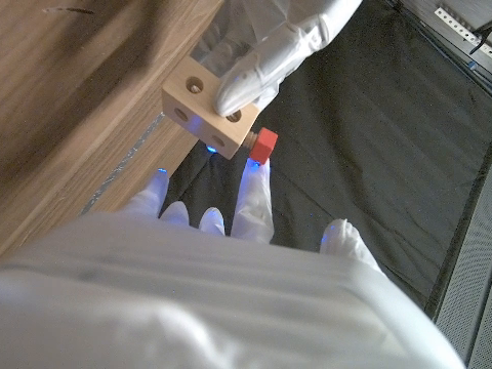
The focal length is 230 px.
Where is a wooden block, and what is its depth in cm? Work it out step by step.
Pixel: (208, 106)
Endpoints: (167, 78), (245, 135)
Span in the image = √((245 − 167)² + (135 − 78)²) = 97 px
Real span ≈ 5.2 cm
Depth = focal length × real span ÷ span in the image = 230 × 5.2 ÷ 97 = 12.3 cm
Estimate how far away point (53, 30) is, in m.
0.149
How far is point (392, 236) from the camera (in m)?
0.684
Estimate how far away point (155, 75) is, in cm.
27.8
